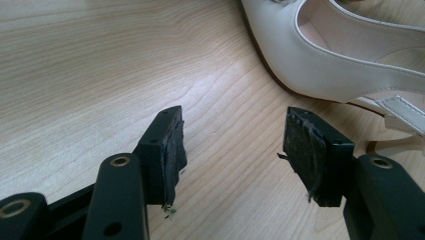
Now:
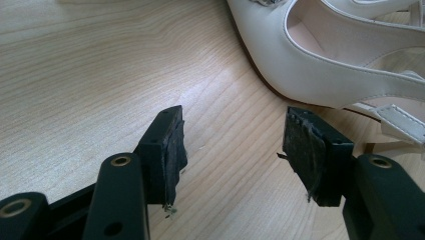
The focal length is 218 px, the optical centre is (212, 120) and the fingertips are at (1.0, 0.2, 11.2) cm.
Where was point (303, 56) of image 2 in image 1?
[312, 50]
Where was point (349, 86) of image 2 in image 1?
[355, 80]
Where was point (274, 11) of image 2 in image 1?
[285, 7]
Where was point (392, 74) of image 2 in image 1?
[396, 68]
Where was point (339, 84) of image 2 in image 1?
[345, 78]
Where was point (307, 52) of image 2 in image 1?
[316, 47]
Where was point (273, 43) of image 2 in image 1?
[283, 38]
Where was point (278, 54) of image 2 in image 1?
[287, 49]
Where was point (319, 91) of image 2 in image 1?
[326, 85]
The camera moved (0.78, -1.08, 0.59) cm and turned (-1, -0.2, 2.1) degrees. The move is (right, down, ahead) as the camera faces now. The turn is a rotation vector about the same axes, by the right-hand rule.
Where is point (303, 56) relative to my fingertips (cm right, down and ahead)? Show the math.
In image 1: (312, 50)
Lens distortion: small
With the camera's turn undone = (312, 50) rotated by (1, 0.2, -2.1) degrees = (311, 42)
Parallax in y = 42 − 56 = -14 px
Pixels from centre = 42 − 120 = -78 px
Depth = (focal length × move down − pixels from centre × move ahead) ÷ parallax = (218 × (-1.08) − (-78) × 0.59) ÷ (-14) = (-235.44 − (-46.02)) ÷ (-14) = -189.42 ÷ (-14) = 13.5 cm
Right of the camera = (x − centre x) × depth ÷ focal length = (303 − 212) × 13.5 ÷ 218 = 5.6 cm
Down from the camera = (y − centre y) × depth ÷ focal length = (56 − 120) × 13.5 ÷ 218 = -4.0 cm
Offset = (right, down, depth) − fingertips = (5.6, -4.0, 13.5) − (1.0, 0.2, 11.2) = (4.6, -4.2, 2.3) cm
Between the fingers? no
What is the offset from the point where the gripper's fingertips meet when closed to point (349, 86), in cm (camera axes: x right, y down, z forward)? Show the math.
In image 1: (355, 80)
Lens distortion: small
With the camera's turn undone = (355, 80) rotated by (1, 0.2, -2.1) degrees = (355, 71)
Parallax in y = 71 − 86 = -15 px
Pixels from centre = 71 − 120 = -49 px
Depth = (focal length × move down − pixels from centre × move ahead) ÷ parallax = (218 × (-1.08) − (-49) × 0.59) ÷ (-15) = (-235.44 − (-28.91)) ÷ (-15) = -206.53 ÷ (-15) = 13.8 cm
Right of the camera = (x − centre x) × depth ÷ focal length = (349 − 212) × 13.8 ÷ 218 = 8.7 cm
Down from the camera = (y − centre y) × depth ÷ focal length = (86 − 120) × 13.8 ÷ 218 = -2.2 cm
Offset = (right, down, depth) − fingertips = (8.7, -2.2, 13.8) − (1.0, 0.2, 11.2) = (7.7, -2.4, 2.6) cm
Between the fingers? no
